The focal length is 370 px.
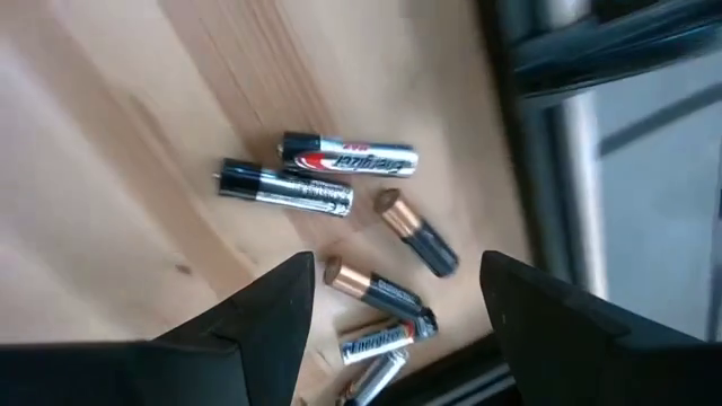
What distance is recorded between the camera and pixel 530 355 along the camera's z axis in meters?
0.08

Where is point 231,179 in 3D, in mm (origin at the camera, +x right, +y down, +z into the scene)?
(-47, -8, 126)

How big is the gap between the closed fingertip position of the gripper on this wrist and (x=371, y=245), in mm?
55

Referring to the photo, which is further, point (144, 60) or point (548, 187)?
point (548, 187)

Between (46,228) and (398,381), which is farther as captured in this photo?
(398,381)

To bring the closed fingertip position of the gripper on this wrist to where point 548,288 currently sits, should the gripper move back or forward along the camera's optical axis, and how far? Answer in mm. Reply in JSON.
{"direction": "back", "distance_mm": 31}

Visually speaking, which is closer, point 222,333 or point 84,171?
point 222,333

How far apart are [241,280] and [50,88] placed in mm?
93

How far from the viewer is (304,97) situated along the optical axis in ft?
0.43

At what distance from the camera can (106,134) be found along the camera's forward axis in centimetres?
12.1

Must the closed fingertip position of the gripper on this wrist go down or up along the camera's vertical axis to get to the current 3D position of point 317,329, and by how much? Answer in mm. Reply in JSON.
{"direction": "down", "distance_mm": 43}

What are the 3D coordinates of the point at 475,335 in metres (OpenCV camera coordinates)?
(0.061, 0.074, 0.205)

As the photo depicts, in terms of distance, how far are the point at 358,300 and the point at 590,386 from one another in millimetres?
122

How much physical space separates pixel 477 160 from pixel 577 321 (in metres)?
0.10

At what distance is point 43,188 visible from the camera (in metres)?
0.12

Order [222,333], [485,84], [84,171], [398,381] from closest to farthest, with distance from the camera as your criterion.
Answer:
1. [222,333]
2. [84,171]
3. [485,84]
4. [398,381]

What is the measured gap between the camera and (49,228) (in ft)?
0.42

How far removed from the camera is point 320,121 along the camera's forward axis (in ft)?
0.45

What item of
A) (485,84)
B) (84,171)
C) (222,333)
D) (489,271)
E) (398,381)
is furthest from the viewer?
(398,381)

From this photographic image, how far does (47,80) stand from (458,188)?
0.15 metres

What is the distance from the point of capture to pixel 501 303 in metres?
0.09

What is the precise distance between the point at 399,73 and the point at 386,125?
0.02 m

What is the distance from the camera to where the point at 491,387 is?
0.20 metres

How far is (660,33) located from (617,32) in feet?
0.04

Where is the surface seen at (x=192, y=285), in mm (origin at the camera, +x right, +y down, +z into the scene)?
(-73, 34, 151)

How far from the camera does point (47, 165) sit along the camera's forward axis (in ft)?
0.40

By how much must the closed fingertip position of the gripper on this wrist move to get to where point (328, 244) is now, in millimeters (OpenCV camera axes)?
(-27, -1, 49)
